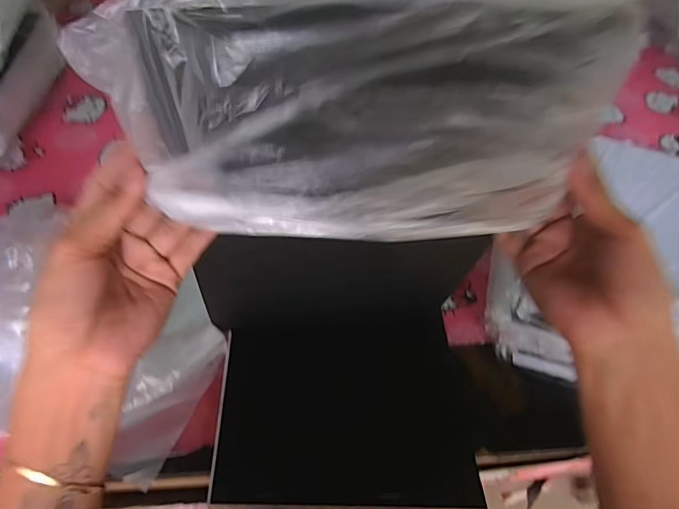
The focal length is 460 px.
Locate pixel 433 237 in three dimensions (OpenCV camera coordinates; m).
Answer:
(0.049, -0.009, 0.249)

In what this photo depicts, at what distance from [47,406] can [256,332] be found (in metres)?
0.312

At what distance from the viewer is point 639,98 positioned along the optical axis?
0.976 m

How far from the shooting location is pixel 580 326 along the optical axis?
0.292m

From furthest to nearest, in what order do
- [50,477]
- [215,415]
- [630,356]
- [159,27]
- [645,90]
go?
[645,90]
[215,415]
[630,356]
[50,477]
[159,27]

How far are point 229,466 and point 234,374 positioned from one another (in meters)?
0.097

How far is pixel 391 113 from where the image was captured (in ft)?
0.683

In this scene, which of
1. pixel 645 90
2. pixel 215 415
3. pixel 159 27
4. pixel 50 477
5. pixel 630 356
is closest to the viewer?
pixel 159 27

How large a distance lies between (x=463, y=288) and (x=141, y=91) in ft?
1.590

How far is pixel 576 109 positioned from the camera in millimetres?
245

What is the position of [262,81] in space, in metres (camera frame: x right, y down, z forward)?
(-0.036, -0.080, 0.211)

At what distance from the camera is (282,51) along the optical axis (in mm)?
205

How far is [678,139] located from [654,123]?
7.6 cm

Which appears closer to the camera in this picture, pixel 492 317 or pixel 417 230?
pixel 417 230

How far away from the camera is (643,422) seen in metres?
0.285

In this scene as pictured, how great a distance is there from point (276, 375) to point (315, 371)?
47mm

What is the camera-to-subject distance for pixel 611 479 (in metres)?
0.300

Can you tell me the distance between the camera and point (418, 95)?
0.677 feet

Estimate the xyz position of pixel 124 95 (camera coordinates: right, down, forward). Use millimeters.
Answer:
(-105, -77, 215)

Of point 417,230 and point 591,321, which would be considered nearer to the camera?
point 417,230

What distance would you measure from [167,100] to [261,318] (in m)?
0.364

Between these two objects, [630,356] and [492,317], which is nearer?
[630,356]

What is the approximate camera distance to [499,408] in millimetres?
508
